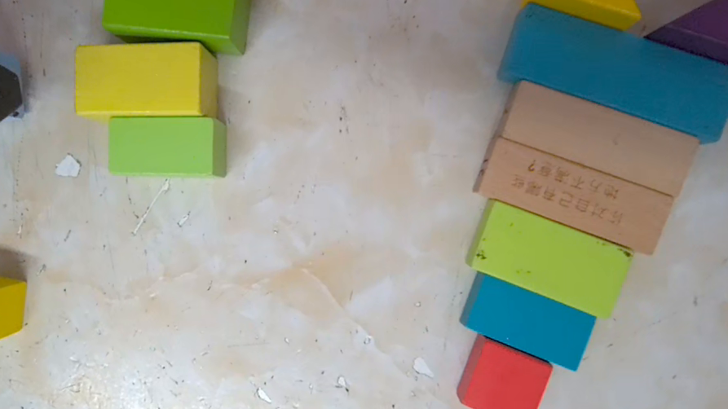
<question>If this photo were printed on clear film and viewed from the front, would the blue block at pixel [656, 83] be on the right or left of the red cube at pixel [505, 382]?</question>
<answer>Right.</answer>
<question>Imagine arms parked at each side of the frame. Which arm, left or right, would need to stretch less to reach the blue block at pixel [656, 83]?</question>
<answer>Right.</answer>
<question>If the photo were rotated 90 degrees clockwise, which would be further right: the light green block at pixel [531, 252] or the blue block at pixel [656, 83]?</question>
<answer>The blue block.</answer>
